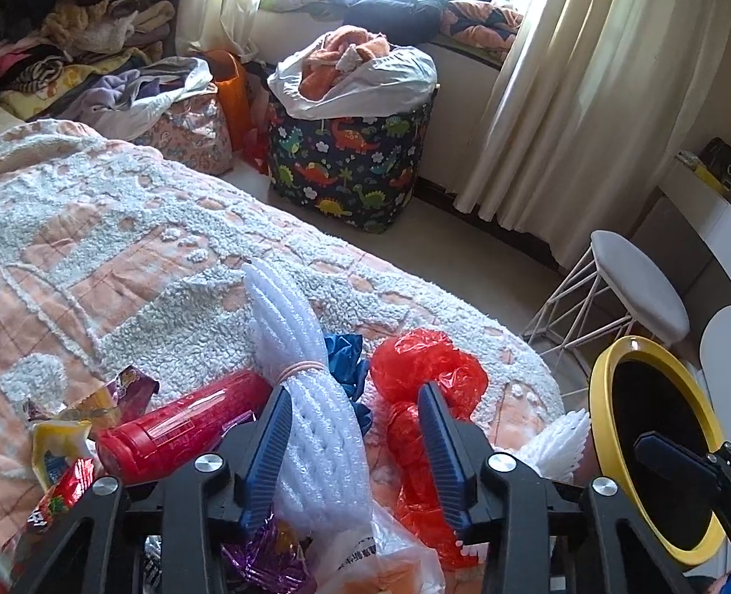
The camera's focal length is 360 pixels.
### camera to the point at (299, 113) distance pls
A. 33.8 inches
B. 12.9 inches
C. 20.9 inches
A

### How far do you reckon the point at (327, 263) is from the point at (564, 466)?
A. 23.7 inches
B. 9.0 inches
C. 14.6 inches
B

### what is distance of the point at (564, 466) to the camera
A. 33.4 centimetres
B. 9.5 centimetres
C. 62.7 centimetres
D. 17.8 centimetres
D

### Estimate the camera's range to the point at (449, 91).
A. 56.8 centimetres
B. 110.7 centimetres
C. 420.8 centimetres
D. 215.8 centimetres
B

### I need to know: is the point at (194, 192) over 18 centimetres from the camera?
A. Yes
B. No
A

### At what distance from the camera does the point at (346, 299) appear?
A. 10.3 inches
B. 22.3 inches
A

